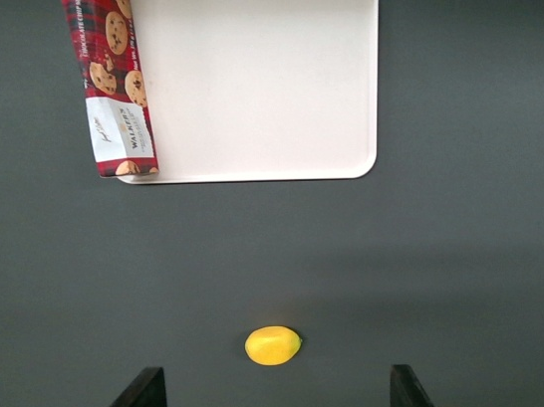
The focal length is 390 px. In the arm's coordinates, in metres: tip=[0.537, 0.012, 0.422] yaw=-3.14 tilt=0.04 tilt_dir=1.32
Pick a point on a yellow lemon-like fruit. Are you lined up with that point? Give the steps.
Yellow lemon-like fruit: at (272, 345)
Going straight down, the gripper lands at: (296, 222)
Offset right in the image ≈ -0.038 m
Offset up in the image ≈ -0.180 m
Image right, in the arm's axes = (cos(yaw), sin(yaw)) = (cos(-3.14), sin(-3.14)) = (-1.000, -0.002)
Image up, in the arm's axes = (-sin(yaw), cos(yaw)) = (0.002, -1.000)
Move = offset right · image right + offset up · image up = -0.038 · (-1.000, -0.002) + (-0.180) · (0.002, -1.000) = (0.038, 0.180) m
Goal = tip + move = (0.537, 0.012) + (0.038, 0.180) = (0.575, 0.192) m
Length of the move = √(0.038² + 0.180²) = 0.184 m
Lined up (within 0.02 m)? 0.184 ≥ 0.02, so no
